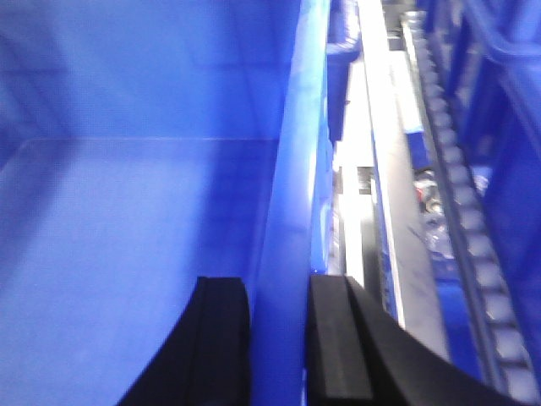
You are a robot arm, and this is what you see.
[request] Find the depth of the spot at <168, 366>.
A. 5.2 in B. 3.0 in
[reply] B
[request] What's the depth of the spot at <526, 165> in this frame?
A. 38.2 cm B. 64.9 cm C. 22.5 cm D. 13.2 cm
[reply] A
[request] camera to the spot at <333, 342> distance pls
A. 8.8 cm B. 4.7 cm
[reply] A
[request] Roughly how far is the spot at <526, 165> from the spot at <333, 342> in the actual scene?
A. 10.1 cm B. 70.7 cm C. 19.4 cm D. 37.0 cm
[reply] D
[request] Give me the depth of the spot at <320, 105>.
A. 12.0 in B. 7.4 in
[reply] B
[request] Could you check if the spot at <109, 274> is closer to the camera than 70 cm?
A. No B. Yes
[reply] B
